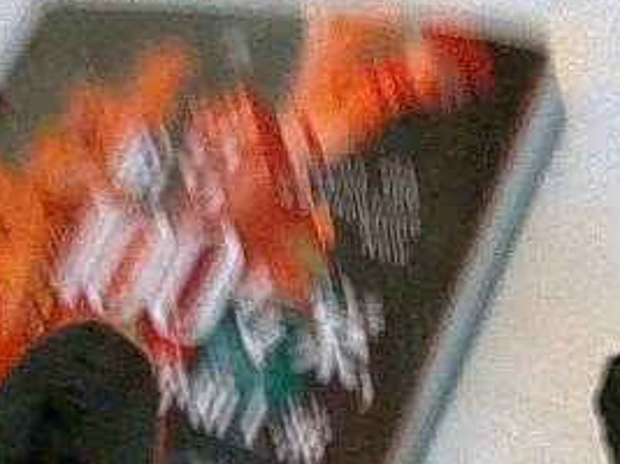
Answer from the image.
**Question:** Could you tell me how far apart the point at (x=358, y=110) and the cover at (x=238, y=254) really are in meters? Roughly is fine. Format: JSON
**Answer:** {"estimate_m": 0.04}

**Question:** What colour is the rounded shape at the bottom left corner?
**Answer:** The rounded shape is black.

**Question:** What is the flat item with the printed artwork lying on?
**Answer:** On a pale, plain surface.

**Question:** Is the point at (x=179, y=135) less than 0.1 m away from where the picture was taken? Format: JSON
**Answer:** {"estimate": false}

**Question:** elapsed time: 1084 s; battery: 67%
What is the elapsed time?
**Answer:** 1084 s

**Question:** From this vantage point, how far off is the cover at (x=238, y=254) in meters? Roughly is fine. Format: JSON
**Answer:** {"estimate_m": 0.19}

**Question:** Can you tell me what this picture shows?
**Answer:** It is a blurry close-up of a flat, book-like or case-like item with a dark cover and orange, red, white and green artwork, lying on a pale surface.

